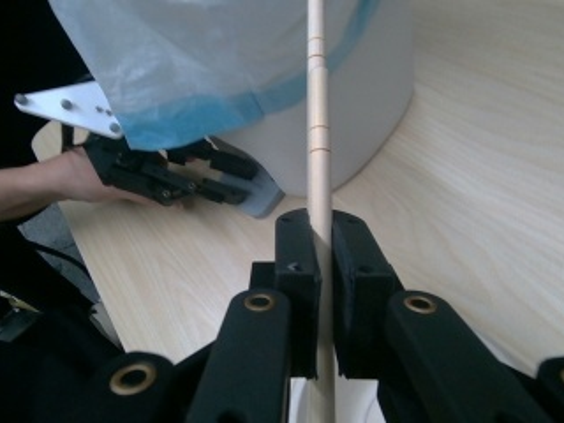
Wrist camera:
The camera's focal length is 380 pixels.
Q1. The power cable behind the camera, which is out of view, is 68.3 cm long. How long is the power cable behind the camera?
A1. 68.3 cm

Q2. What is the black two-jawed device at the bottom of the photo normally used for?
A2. It is a gripper, used for grasping and holding objects.

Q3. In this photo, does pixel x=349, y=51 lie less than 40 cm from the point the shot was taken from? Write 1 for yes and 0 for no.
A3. 1

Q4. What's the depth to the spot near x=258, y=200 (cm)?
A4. The spot near x=258, y=200 sits about 35 cm away.

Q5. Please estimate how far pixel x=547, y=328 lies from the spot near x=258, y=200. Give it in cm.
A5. That's roughly 23 cm.

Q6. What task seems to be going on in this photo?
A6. One gripper is holding a thin rod while a person's hand works a second gripper beside a white container.

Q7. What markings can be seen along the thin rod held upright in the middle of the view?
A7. It has thin dark reddish-brown lines running across it at intervals.

